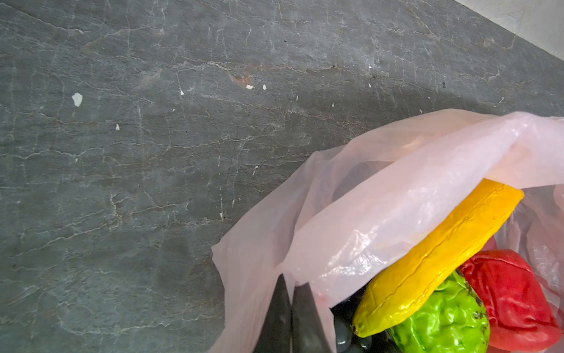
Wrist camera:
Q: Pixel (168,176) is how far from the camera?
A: It's 17 cm away.
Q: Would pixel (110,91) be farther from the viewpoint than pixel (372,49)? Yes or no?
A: No
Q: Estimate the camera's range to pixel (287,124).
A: 21 cm from the camera.
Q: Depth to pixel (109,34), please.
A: Depth: 19 cm.
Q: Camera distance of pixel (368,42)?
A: It's roughly 26 cm from the lens.
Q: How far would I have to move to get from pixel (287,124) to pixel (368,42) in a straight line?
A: Straight line: 16 cm.
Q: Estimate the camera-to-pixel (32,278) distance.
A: It's roughly 14 cm from the lens.
